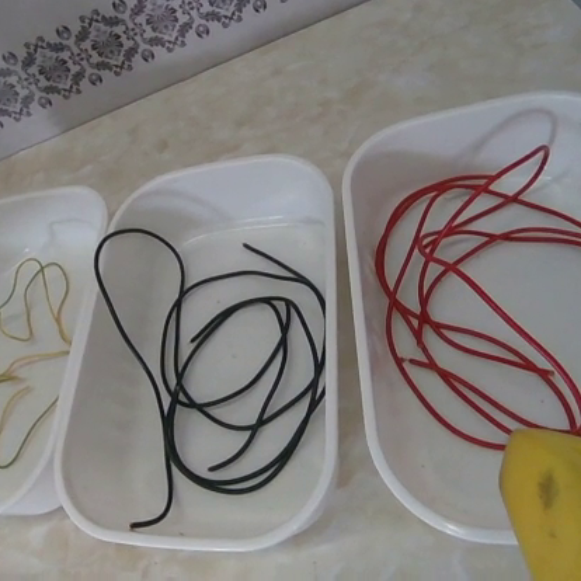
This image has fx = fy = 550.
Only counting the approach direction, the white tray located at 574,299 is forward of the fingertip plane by 20.6 centimeters.
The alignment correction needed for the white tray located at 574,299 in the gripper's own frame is 20.3 centimeters to the right and 9.3 centimeters down.
